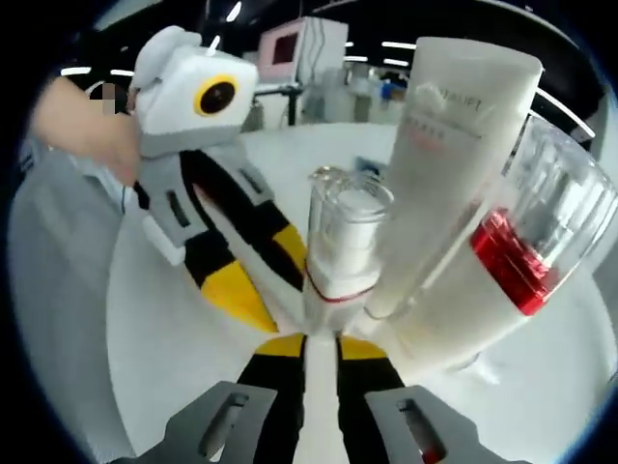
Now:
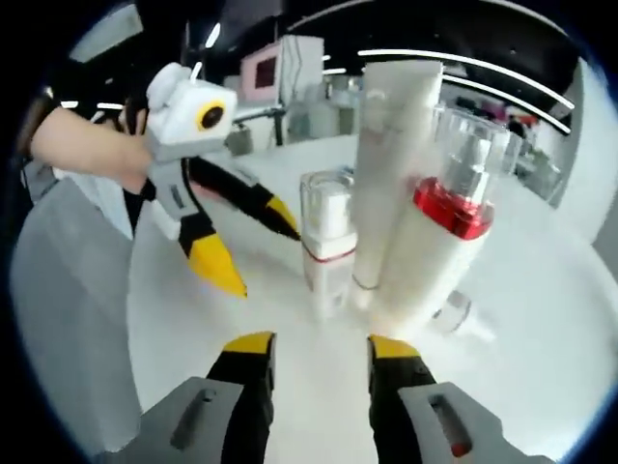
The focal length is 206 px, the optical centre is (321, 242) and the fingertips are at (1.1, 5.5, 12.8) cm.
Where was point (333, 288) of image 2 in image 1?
[338, 325]
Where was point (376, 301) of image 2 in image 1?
[387, 331]
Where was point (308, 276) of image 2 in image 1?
[309, 313]
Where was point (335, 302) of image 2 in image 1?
[338, 334]
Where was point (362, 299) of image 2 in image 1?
[369, 326]
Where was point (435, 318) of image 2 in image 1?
[454, 366]
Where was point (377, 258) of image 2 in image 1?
[399, 291]
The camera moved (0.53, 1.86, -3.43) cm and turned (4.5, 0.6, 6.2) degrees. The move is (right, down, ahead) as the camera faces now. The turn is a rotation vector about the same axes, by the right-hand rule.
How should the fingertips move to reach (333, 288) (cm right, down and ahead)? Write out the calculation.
Match in image 1: (338, 325)
Lens distortion: small
Without the rotation = (338, 325) rotated by (-4.5, -0.6, -6.2) degrees = (346, 342)
Parallax in y = 342 − 288 = 54 px
Pixels from centre = 342 − 242 = 100 px
Depth = (focal length × move down − pixels from centre × move ahead) / parallax = (206 × 1.86 − 100 × (-3.43)) / 54 = (383.16 − (-343)) / 54 = 726.16 / 54 = 13.4 cm
Right of the camera = (x − centre x) × depth / focal length = (333 − 321) × 13.4 / 206 = 0.8 cm
Down from the camera = (y − centre y) × depth / focal length = (288 − 242) × 13.4 / 206 = 3.0 cm
Offset = (right, down, depth) − fingertips = (0.8, 3.0, 13.4) − (1.1, 5.5, 12.8) = (-0.3, -2.5, 0.6) cm
Between the fingers? no
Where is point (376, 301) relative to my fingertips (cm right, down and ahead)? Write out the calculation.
Match in image 1: (387, 331)
Lens distortion: too large to triangulate
Depth by eye ≈ 15.0 cm
Right of the camera ≈ 4.2 cm
Down from the camera ≈ 4.5 cm
Offset = (right, down, depth) − fingertips = (4.2, 4.5, 15.0) − (1.1, 5.5, 12.8) = (3.1, -1.0, 2.2) cm
Between the fingers? no
